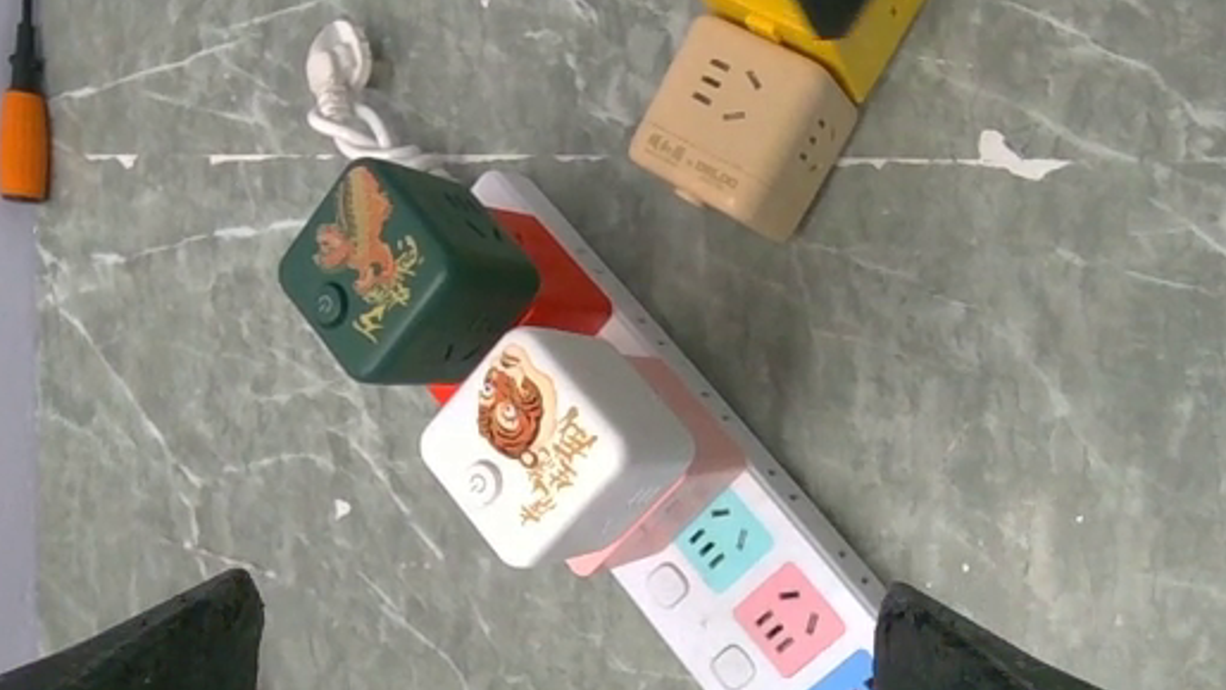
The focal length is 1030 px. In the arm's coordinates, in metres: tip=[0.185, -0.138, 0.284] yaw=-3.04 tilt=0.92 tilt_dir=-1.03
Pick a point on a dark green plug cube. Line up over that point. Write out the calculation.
Dark green plug cube: at (413, 281)
Where the gripper would land: (955, 475)
Gap right in the image ~ -0.136 m
Gap up in the image ~ 0.064 m
Image right, in the arm's axes = (cos(yaw), sin(yaw)) = (cos(-3.04), sin(-3.04)) = (-0.995, -0.101)
Image up, in the arm's axes = (-sin(yaw), cos(yaw)) = (0.101, -0.995)
Move = gap right * image right + gap up * image up = -0.136 * (-0.995, -0.101) + 0.064 * (0.101, -0.995) = (0.142, -0.050) m
Target = tip + move = (0.185, -0.138) + (0.142, -0.050) = (0.327, -0.188) m
Length of the move = sqrt(0.142**2 + (-0.050)**2) = 0.151 m
Lined up before the move (within 0.02 m)? 0.151 >= 0.02, so no
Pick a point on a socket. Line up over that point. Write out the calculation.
Socket: at (741, 139)
Where the gripper would land: (955, 475)
Gap right in the image ~ -0.062 m
Gap up in the image ~ 0.118 m
Image right, in the arm's axes = (cos(yaw), sin(yaw)) = (cos(-3.04), sin(-3.04)) = (-0.995, -0.101)
Image up, in the arm's axes = (-sin(yaw), cos(yaw)) = (0.101, -0.995)
Move = gap right * image right + gap up * image up = -0.062 * (-0.995, -0.101) + 0.118 * (0.101, -0.995) = (0.074, -0.111) m
Target = tip + move = (0.185, -0.138) + (0.074, -0.111) = (0.259, -0.249) m
Length of the move = sqrt(0.074**2 + (-0.111)**2) = 0.133 m
Lined up before the move (within 0.02 m)? 0.133 >= 0.02, so no
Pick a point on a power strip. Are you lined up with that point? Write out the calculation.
Power strip: at (762, 593)
Where the gripper would land: (955, 475)
Gap right in the image ~ -0.065 m
Gap up in the image ~ -0.047 m
Image right, in the arm's axes = (cos(yaw), sin(yaw)) = (cos(-3.04), sin(-3.04)) = (-0.995, -0.101)
Image up, in the arm's axes = (-sin(yaw), cos(yaw)) = (0.101, -0.995)
Move = gap right * image right + gap up * image up = -0.065 * (-0.995, -0.101) + (-0.047) * (0.101, -0.995) = (0.060, 0.053) m
Target = tip + move = (0.185, -0.138) + (0.060, 0.053) = (0.245, -0.085) m
Length of the move = sqrt(0.060**2 + 0.053**2) = 0.080 m
Lined up (within 0.02 m)? 0.080 >= 0.02, so no
